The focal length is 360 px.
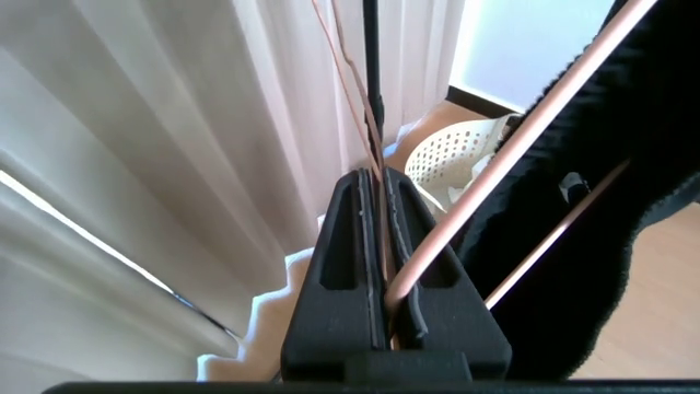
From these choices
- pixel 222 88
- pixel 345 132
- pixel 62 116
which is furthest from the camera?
pixel 345 132

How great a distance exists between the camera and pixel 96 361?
71.2 cm

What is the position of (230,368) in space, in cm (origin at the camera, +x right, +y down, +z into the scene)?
(-35.7, 52.5, 109.1)

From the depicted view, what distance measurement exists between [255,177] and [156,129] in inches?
10.72

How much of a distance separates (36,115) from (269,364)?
0.913m

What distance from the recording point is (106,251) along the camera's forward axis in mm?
621

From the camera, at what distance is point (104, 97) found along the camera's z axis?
0.509 m

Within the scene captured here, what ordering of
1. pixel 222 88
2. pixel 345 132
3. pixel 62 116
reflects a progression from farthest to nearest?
pixel 345 132
pixel 222 88
pixel 62 116

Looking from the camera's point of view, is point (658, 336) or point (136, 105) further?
point (658, 336)

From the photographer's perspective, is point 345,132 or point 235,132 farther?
point 345,132

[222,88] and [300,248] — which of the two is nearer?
[222,88]

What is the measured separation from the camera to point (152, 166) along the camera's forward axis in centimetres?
62.3

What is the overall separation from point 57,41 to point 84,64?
3.9cm

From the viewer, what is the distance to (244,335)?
113.4 cm

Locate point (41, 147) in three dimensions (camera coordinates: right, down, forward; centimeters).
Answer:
(-40.9, -6.8, 47.4)

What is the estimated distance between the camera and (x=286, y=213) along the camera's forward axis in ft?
3.266

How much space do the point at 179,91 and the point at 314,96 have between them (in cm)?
32.1

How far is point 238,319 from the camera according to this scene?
106.8 cm

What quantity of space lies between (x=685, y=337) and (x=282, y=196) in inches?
52.65

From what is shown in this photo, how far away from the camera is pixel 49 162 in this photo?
1.611 ft

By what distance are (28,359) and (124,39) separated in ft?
1.799

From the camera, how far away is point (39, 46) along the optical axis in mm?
426

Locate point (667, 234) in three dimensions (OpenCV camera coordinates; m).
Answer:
(1.207, 0.139, 1.324)
